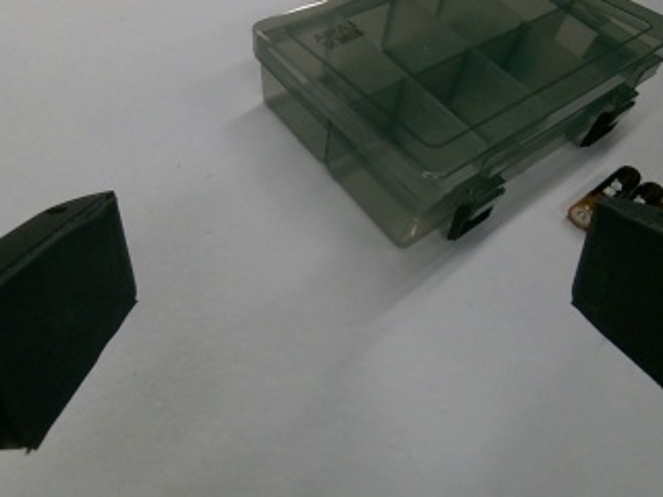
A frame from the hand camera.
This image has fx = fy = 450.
Weighing point 572,170 against point 448,365 for camera distance, the nearer is point 448,365.
In camera coordinates, point 353,201 has a depth of 0.236 m.
The estimated depth of point 568,475 from the camera is 0.177 m.
Measured point to point, point 568,475 and point 558,185 are 0.153 m apart.
The distance from the camera to point 558,185 comes out to 0.257 m.
In this image, point 635,79 is behind point 525,307 by roughly 0.033 m.
